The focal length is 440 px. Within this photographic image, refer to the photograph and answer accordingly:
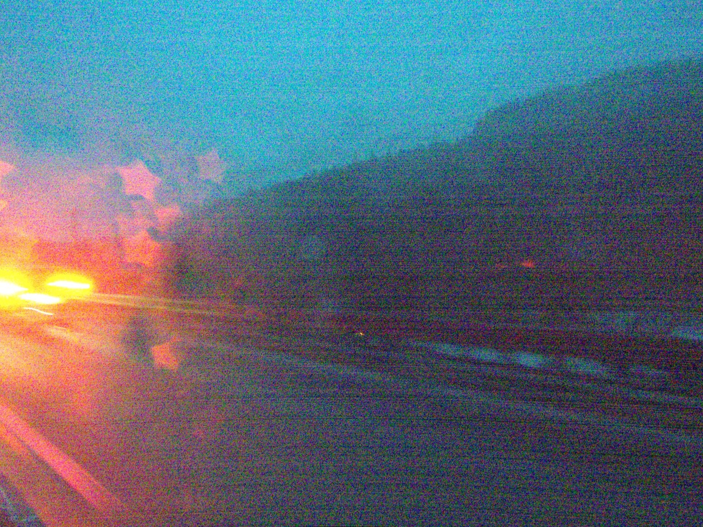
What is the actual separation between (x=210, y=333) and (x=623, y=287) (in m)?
20.7

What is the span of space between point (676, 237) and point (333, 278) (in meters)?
75.1

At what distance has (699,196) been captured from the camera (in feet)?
252

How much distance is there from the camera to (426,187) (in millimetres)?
59160

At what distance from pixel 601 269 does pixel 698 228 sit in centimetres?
7594

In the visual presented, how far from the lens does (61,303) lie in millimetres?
7765

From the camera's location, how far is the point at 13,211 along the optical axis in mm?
3401

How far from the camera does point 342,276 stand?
27.9 meters

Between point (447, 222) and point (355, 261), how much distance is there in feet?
102

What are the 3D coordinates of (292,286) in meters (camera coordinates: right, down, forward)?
(-4.58, 1.72, 33.76)

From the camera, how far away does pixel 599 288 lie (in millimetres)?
18512

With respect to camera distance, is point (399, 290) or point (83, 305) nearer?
point (83, 305)

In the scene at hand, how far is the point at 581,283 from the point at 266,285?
2110 cm

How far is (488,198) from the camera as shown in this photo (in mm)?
57020

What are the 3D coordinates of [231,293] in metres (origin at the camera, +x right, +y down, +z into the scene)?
(-10.23, 2.45, 37.21)

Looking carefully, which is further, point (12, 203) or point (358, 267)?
point (358, 267)

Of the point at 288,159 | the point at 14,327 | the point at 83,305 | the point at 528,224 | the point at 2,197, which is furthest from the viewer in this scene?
the point at 528,224

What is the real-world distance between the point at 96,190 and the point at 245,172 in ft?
5.64

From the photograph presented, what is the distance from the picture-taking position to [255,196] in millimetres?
2668

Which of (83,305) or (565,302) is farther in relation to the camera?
(565,302)

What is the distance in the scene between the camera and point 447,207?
57672 mm

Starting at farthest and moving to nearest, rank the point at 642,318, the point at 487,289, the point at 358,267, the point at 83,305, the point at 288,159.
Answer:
1. the point at 358,267
2. the point at 487,289
3. the point at 83,305
4. the point at 642,318
5. the point at 288,159

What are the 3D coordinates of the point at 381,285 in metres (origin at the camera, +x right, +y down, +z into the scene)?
(1.83, 1.32, 27.18)
